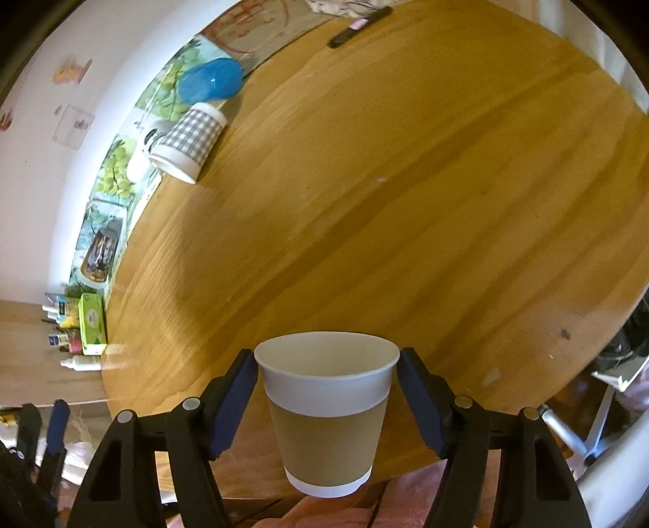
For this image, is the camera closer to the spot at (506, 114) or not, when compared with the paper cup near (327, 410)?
no
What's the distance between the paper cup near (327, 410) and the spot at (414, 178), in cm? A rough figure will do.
14 centimetres
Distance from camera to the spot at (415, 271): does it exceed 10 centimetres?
yes
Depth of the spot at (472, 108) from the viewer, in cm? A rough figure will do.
13 centimetres
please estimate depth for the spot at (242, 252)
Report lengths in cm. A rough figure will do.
20 centimetres
